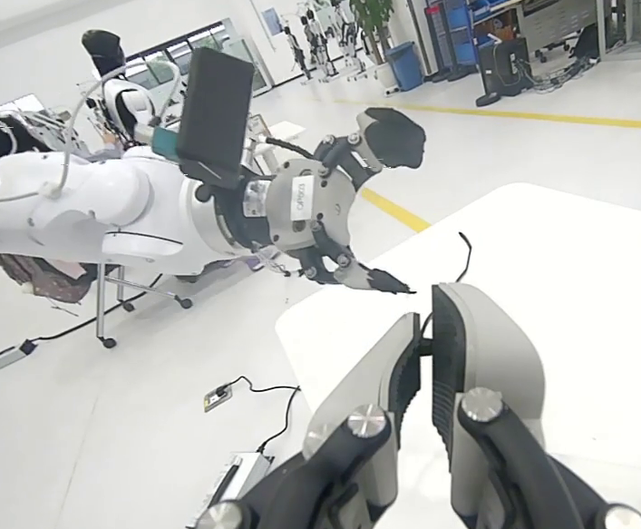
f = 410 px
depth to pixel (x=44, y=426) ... 2.37 meters
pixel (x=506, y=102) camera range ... 3.62 meters
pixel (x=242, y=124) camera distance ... 0.25 meters
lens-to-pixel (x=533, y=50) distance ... 3.64 meters
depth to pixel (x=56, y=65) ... 6.39 meters
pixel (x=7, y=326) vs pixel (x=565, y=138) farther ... pixel (x=7, y=326)
